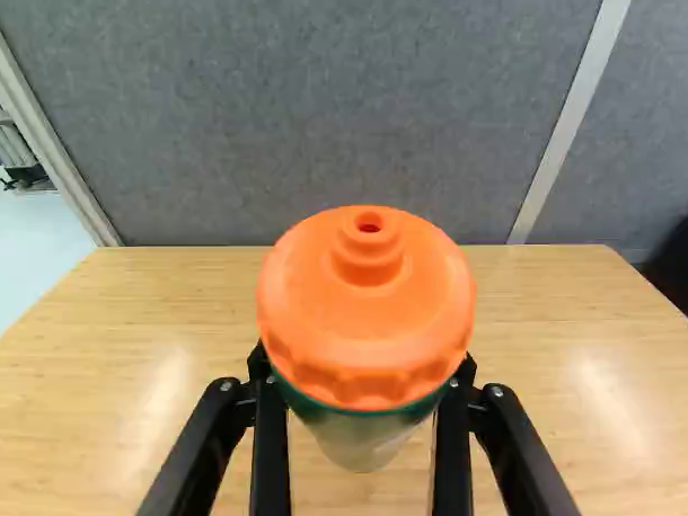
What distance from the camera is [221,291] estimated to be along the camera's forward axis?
1.501ft

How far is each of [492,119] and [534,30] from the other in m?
0.116

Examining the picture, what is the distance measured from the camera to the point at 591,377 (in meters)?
0.310

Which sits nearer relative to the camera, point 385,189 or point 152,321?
point 152,321

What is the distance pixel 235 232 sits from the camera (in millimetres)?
570

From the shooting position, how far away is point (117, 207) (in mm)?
538

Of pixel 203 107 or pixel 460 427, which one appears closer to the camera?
pixel 460 427

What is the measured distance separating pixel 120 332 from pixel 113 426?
14.4 centimetres

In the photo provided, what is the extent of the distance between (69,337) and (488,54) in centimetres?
72.0

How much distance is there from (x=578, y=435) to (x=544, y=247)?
377 millimetres

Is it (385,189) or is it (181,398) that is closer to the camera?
(181,398)

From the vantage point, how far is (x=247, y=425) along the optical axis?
11.4cm

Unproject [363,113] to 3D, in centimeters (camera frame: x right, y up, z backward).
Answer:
(3.2, 22.7, -42.5)

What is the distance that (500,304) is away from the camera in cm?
41.2

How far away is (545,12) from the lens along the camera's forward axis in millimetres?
338

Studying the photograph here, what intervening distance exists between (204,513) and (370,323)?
9.3 cm

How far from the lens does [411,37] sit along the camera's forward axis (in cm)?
36.4

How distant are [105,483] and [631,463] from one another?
0.524 meters

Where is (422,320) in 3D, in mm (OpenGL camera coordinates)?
(20, -16, -68)

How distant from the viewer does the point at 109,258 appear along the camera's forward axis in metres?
0.538

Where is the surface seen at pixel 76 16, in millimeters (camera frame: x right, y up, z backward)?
(-351, 317, -357)

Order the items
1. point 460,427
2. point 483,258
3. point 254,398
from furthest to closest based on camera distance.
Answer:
point 483,258 > point 254,398 > point 460,427

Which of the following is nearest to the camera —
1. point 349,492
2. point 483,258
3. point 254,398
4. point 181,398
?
point 254,398
